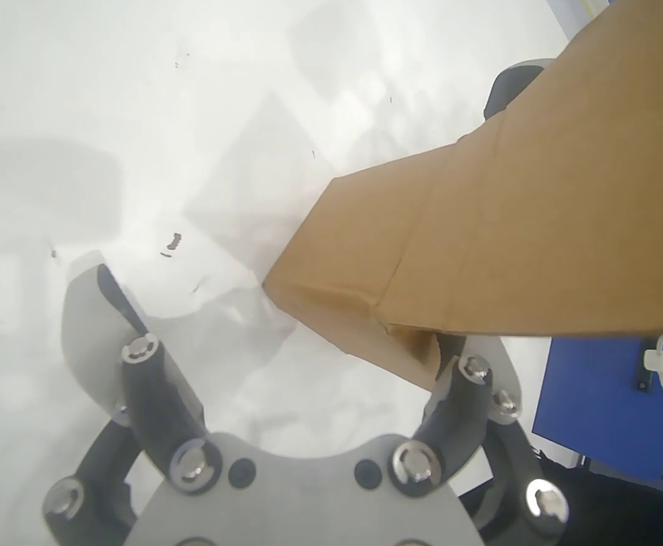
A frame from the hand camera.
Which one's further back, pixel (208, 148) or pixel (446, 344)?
Pixel (208, 148), I'd say.

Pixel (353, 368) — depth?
I'd estimate 20.1 centimetres.

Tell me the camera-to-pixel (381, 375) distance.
Estimated at 21.9 centimetres.

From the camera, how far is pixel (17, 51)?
The depth is 8.5 centimetres.

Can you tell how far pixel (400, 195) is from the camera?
Roughly 11.8 centimetres.

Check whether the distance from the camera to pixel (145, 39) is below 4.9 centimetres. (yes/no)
No

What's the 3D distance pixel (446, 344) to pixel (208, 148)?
Looks like 12.9 centimetres.

